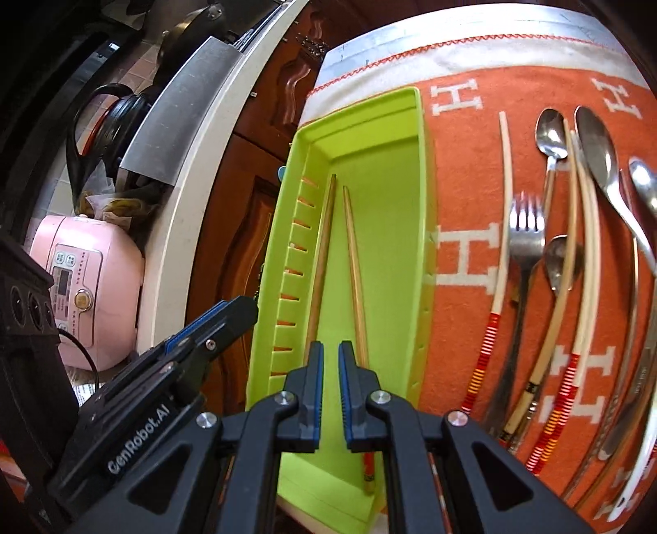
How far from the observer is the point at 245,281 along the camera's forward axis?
0.341 m

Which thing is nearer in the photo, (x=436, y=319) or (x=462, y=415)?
(x=462, y=415)

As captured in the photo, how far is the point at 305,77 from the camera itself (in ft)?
1.394

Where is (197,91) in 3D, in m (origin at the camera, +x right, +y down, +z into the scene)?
(-0.216, -0.313, 0.278)

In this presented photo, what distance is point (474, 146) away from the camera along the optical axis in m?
0.140

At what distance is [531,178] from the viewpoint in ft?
0.370

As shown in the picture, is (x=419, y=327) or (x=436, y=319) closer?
(x=419, y=327)

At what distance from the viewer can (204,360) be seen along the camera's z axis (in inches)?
3.83

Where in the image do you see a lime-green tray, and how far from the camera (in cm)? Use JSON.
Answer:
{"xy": [361, 110], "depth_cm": 16.2}

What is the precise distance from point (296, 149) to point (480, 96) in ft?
0.559

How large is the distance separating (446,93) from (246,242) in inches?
12.29

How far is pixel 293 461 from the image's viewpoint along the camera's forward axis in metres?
0.173

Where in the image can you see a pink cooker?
[81,279]

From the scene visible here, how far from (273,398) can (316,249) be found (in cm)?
15.0

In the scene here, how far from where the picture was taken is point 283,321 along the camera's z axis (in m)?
0.192

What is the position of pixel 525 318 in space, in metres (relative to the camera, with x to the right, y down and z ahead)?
(0.110, 0.020, 0.108)

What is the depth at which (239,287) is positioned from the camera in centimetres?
33.4

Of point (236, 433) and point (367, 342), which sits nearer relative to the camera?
point (236, 433)

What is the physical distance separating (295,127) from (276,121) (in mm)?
49
